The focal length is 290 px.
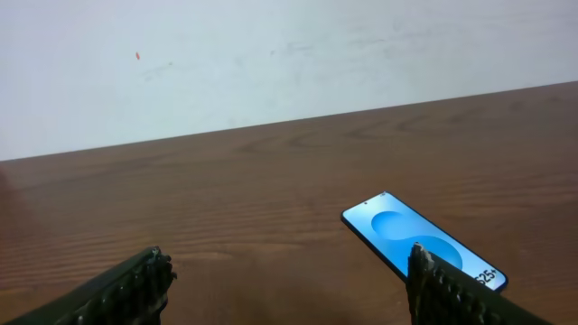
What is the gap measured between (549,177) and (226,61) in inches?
20.96

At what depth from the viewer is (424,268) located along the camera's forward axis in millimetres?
91

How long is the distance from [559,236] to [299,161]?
327mm

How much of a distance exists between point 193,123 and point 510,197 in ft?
1.78

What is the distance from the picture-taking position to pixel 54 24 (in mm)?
488

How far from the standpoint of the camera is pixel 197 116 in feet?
1.96

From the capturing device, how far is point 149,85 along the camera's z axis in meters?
0.55

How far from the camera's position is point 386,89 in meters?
0.61

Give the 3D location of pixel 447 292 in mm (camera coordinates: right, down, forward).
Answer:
(41, 34, 76)

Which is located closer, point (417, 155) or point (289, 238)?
point (289, 238)

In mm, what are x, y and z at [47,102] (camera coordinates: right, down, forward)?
(-460, -114, 547)

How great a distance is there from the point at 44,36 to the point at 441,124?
715mm

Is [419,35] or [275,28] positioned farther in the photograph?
[419,35]

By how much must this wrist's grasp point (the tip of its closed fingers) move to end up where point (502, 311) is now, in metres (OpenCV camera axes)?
(0.045, -0.003, -0.035)

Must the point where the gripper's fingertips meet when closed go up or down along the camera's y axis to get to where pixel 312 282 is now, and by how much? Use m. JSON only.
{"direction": "down", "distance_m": 0.081}

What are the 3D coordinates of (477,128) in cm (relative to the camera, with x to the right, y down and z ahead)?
(32.6, -6.0, 51.0)

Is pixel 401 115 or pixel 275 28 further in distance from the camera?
pixel 401 115

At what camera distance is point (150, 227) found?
374mm

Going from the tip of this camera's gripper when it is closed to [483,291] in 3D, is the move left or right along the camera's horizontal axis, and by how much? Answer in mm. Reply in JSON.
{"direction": "right", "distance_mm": 46}

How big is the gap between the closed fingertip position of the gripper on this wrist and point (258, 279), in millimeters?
213

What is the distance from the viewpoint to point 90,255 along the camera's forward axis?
13.38 inches

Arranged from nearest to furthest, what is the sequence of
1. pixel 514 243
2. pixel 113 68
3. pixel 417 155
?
1. pixel 514 243
2. pixel 417 155
3. pixel 113 68

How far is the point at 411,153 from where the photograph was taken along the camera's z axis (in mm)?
465

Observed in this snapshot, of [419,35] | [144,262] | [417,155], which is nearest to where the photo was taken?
[144,262]

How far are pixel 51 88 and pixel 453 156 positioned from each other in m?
0.71

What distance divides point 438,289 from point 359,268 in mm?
221

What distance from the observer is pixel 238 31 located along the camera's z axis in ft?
1.73
